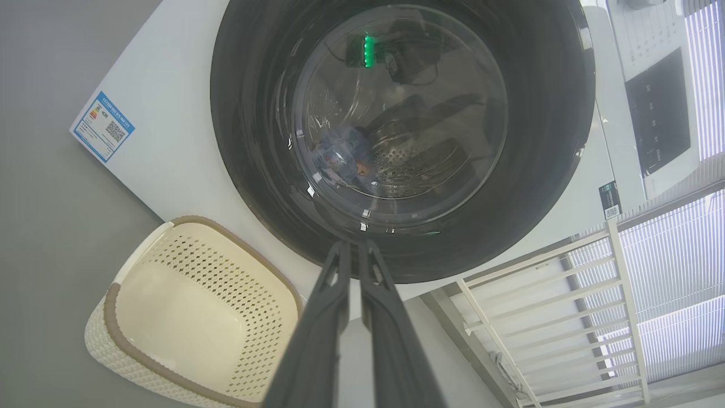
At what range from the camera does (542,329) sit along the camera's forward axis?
162.8 centimetres

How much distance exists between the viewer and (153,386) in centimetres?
34.6

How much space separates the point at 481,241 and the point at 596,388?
2263 millimetres

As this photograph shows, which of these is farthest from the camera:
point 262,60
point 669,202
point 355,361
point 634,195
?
point 669,202

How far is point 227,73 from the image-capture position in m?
0.330

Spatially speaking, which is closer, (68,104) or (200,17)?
(200,17)

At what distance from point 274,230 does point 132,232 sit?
0.253 m

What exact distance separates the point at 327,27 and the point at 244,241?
1.204ft

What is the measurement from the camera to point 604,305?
1428mm

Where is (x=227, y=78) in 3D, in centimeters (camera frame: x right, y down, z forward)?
(-16.5, -17.1, 33.3)

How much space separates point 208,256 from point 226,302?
117 mm

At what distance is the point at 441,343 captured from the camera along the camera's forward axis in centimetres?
147.6

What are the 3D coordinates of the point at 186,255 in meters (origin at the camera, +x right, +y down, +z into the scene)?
(-0.310, 0.066, 0.482)

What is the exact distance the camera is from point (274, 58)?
332mm

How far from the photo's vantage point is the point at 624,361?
63.23 inches

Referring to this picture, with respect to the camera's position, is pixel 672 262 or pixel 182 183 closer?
pixel 182 183

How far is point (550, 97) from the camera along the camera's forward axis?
0.320 metres

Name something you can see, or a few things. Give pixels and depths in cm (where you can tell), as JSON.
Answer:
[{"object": "basket", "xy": [142, 352]}, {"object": "door", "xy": [255, 114], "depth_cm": 36.0}, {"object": "white railing", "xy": [566, 305], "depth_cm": 152.8}, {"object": "clothes", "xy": [345, 155]}]
